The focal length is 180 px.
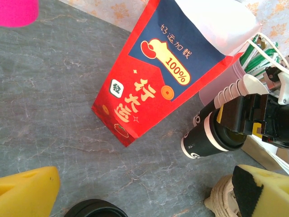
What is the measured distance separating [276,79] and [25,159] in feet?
1.363

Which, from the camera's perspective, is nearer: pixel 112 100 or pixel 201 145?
pixel 112 100

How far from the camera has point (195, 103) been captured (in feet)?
1.818

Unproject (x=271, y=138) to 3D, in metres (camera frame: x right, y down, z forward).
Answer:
(0.189, 0.043, 0.257)

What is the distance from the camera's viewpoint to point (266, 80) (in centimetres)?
29.3

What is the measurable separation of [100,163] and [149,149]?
4.49 inches

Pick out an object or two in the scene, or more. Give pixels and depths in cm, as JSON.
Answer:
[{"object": "coffee cup", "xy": [207, 136], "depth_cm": 35.6}]

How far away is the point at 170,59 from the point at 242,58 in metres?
0.353

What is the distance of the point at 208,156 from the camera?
1.520 ft

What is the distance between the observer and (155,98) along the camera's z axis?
25.5 centimetres

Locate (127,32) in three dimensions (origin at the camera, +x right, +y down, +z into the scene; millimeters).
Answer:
(-47, -250, 577)

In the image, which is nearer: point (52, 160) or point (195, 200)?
point (52, 160)

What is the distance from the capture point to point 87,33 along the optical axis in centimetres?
48.5

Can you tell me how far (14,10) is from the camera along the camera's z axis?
208mm

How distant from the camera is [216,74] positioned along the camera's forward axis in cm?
18.6

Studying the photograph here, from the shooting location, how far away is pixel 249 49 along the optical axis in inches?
17.66

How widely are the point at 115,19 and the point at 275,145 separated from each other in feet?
1.764

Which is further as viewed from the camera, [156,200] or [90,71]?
[90,71]
